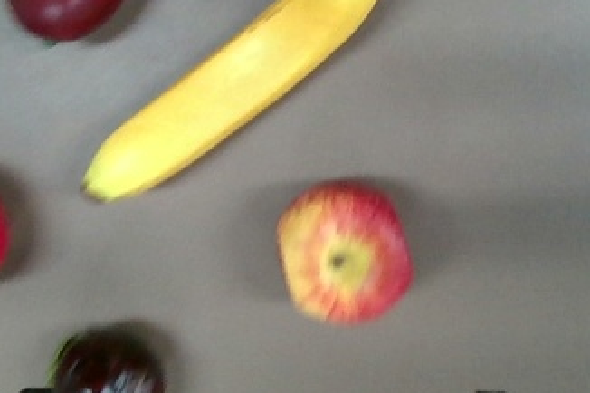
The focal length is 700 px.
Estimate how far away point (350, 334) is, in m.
0.41
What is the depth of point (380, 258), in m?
0.34
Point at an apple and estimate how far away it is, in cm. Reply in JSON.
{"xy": [344, 250], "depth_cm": 34.0}
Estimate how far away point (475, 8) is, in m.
0.38
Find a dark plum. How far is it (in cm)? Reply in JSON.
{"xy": [107, 386], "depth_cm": 36.6}
